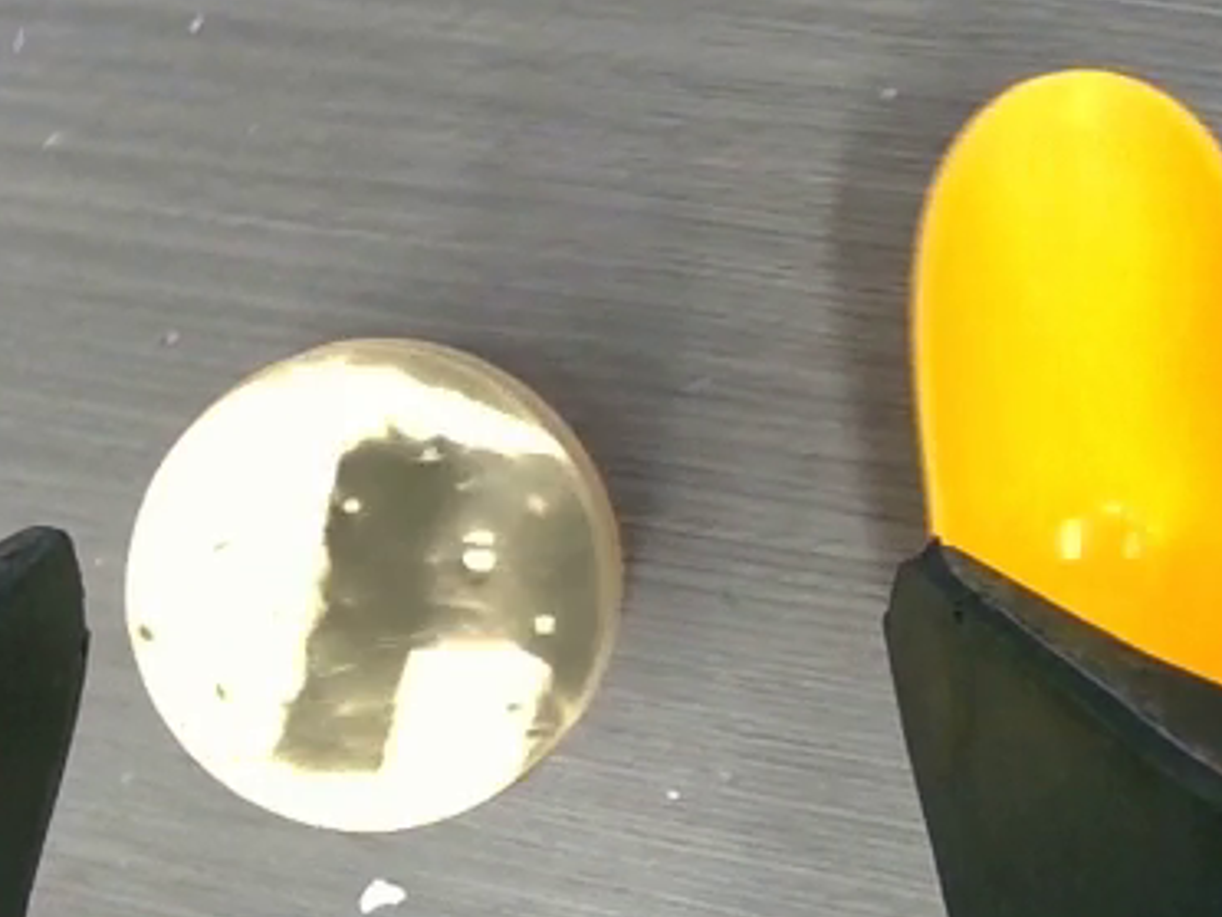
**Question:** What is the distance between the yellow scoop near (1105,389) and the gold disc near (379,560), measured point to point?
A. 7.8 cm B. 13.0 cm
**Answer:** B

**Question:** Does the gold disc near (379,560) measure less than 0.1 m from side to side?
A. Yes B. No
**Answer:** A

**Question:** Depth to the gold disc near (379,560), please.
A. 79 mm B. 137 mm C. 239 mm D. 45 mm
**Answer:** C

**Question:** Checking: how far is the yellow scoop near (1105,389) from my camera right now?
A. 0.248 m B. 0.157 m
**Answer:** A

